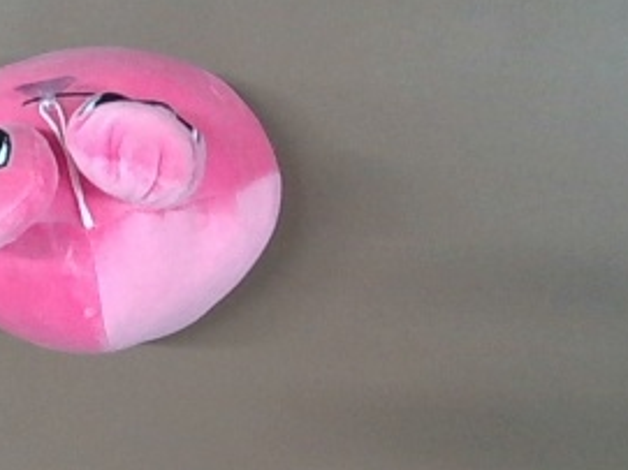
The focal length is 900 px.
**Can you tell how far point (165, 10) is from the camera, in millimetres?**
Point (165, 10) sits about 502 mm away.

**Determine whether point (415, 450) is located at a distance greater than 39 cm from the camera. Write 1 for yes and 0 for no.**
1

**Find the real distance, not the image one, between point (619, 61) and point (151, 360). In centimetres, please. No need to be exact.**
About 32 cm.

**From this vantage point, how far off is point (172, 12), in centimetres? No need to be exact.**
50 cm, roughly.

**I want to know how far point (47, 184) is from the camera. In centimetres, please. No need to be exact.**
I'd estimate 34 cm.

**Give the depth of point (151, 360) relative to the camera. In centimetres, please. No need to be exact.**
Somewhere near 54 cm.

